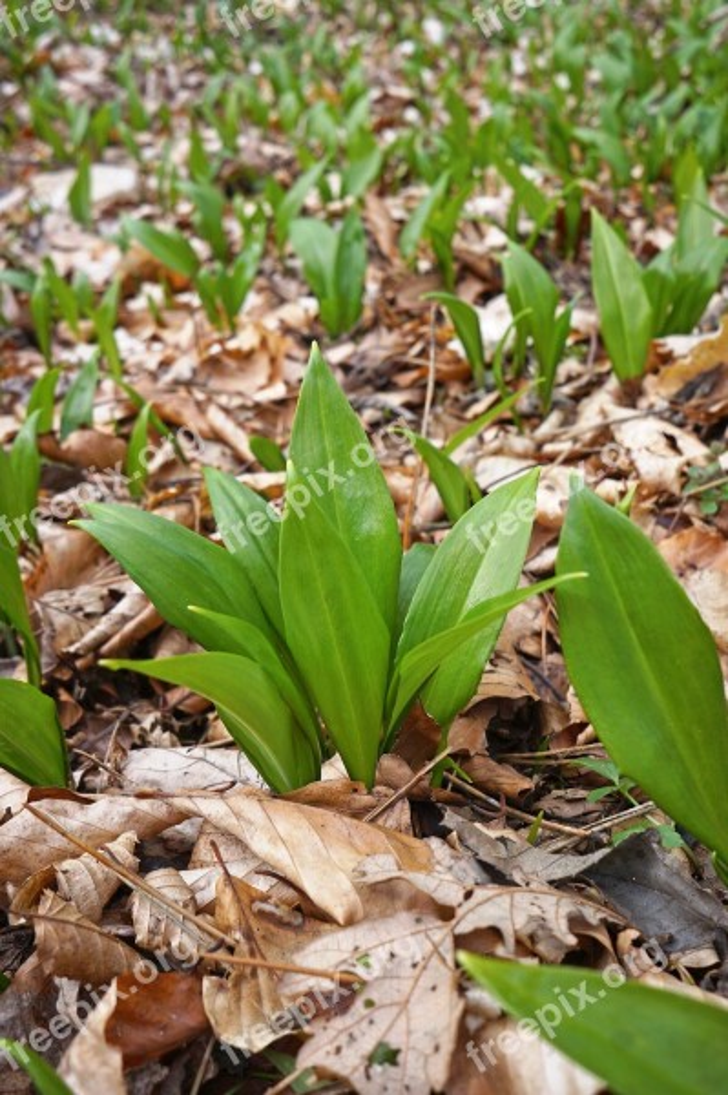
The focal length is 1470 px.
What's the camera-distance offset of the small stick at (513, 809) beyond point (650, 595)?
around 0.094 m

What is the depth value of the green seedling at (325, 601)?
around 0.439 m

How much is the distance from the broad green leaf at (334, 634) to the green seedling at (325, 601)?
around 0.012 m

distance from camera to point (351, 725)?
around 0.463 m

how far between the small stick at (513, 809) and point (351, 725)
around 0.072 m

